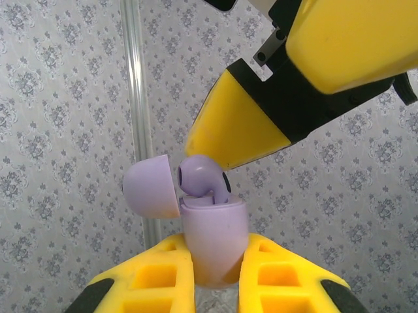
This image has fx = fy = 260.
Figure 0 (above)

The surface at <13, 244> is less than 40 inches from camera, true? Yes.
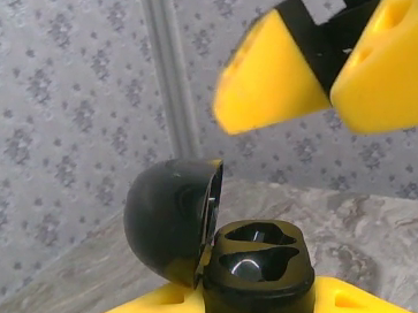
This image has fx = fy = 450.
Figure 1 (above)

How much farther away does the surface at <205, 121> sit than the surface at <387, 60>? 29.7 inches.
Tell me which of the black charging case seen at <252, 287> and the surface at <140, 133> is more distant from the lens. The surface at <140, 133>.
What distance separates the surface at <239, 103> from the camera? 8.2 inches.
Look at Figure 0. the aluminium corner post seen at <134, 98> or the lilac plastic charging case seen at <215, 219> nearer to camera The lilac plastic charging case.
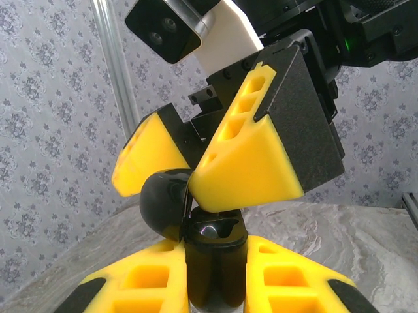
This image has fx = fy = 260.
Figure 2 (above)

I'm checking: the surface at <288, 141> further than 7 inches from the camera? No.
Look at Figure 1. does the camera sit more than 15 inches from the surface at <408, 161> Yes.
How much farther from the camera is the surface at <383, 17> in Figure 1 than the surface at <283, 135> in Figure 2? 1.1 inches.
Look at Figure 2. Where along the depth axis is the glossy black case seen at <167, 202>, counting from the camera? 3.0 inches.
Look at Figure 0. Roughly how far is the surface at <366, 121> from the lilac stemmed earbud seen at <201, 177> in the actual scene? 23.8 inches.
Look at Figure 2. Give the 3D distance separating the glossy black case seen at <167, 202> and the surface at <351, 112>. 24.4 inches.
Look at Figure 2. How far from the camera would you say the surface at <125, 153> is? 7.2 inches.
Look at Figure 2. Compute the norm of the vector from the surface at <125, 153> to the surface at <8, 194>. 18.2 inches.
